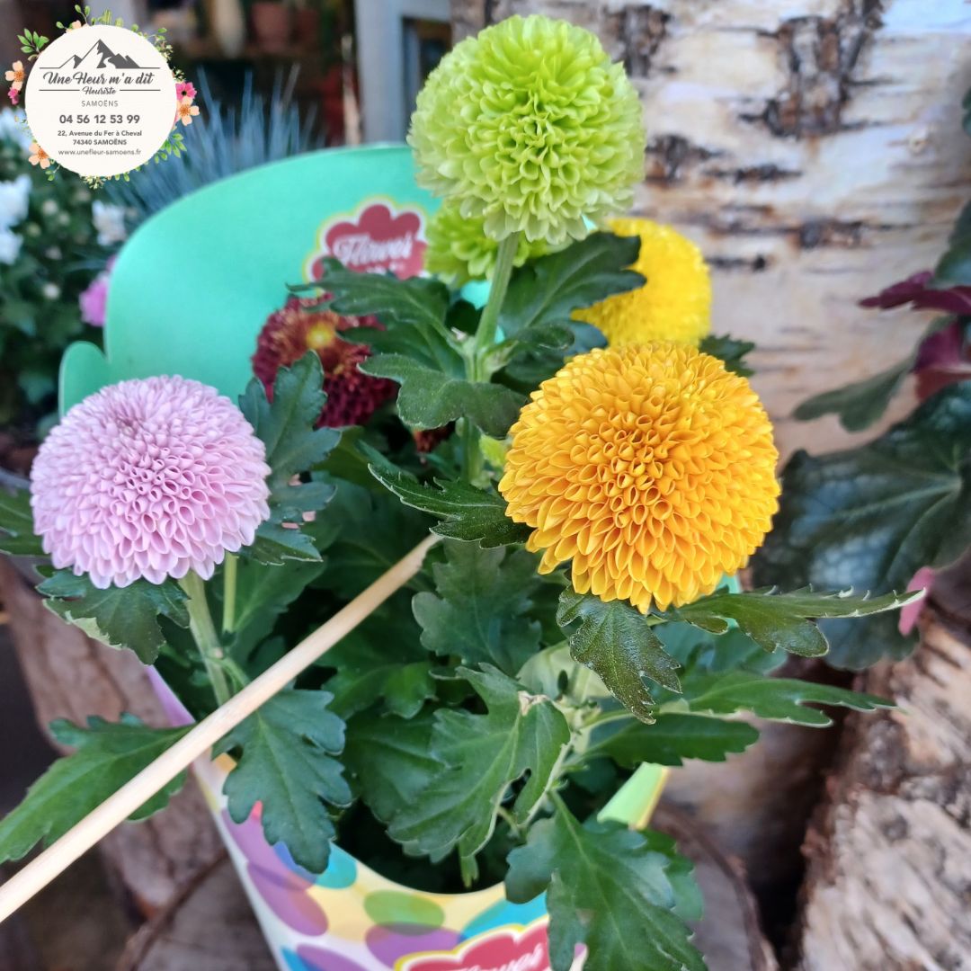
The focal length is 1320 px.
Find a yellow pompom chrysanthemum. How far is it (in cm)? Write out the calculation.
Pixel: (643, 473)
Edge pixels: (507, 456), (777, 490)
Span in pixels = sqrt((777 - 507)^2 + (490 - 456)^2) = 272 px
Physical span: about 6.3 cm
Distance = focal length * physical span / span in pixels = 1320 * 6.3 / 272 = 30.6 cm
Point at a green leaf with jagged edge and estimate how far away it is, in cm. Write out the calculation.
Pixel: (784, 616)
Edge pixels: (663, 616), (922, 594)
Span in pixels = sqrt((922 - 663)^2 + (616 - 594)^2) = 260 px
Physical span: about 6.1 cm
Distance = focal length * physical span / span in pixels = 1320 * 6.1 / 260 = 31.0 cm
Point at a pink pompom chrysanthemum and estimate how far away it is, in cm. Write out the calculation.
Pixel: (149, 484)
Edge pixels: (35, 512), (264, 452)
Span in pixels = sqrt((264 - 35)^2 + (512 - 452)^2) = 237 px
Physical span: about 5.9 cm
Distance = focal length * physical span / span in pixels = 1320 * 5.9 / 237 = 32.9 cm
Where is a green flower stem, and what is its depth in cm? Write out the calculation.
Pixel: (484, 350)
Edge pixels: (464, 477), (511, 233)
Span in pixels = sqrt((511 - 464)^2 + (477 - 233)^2) = 248 px
Physical span: about 7.1 cm
Distance = focal length * physical span / span in pixels = 1320 * 7.1 / 248 = 37.8 cm
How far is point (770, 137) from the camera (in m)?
0.49
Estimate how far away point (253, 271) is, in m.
0.48
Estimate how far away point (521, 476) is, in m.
0.31
